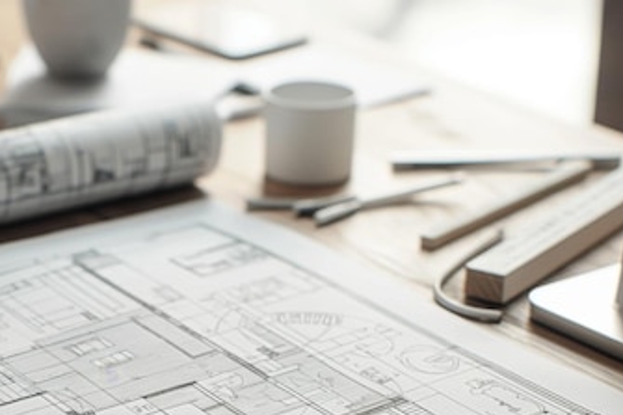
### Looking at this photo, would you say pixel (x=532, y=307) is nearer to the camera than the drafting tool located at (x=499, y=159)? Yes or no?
Yes.

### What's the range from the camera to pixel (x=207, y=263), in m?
1.55

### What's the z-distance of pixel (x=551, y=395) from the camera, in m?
1.36

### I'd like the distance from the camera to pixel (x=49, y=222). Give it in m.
1.62

